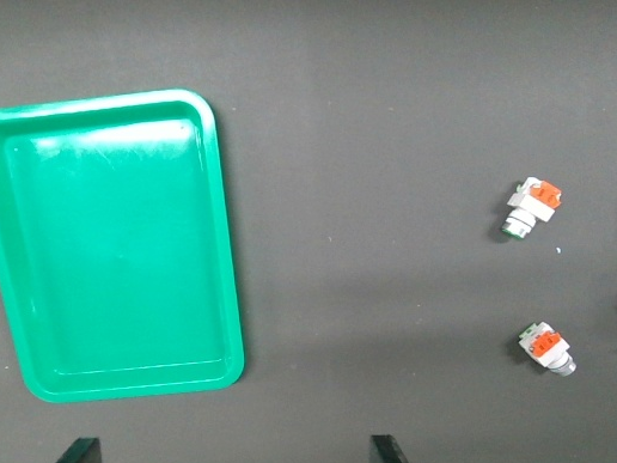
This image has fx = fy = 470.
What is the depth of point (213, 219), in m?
0.50
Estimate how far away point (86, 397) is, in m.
0.55
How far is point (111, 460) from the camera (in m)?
0.60
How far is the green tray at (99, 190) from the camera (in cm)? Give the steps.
Actual span ~ 33.2 cm
Edges: (86, 100), (122, 397)
Span in pixels = sqrt((122 - 86)**2 + (397 - 100)**2) = 299 px
Depth = focal length * actual span / span in pixels = 470 * 33.2 / 299 = 52.2 cm
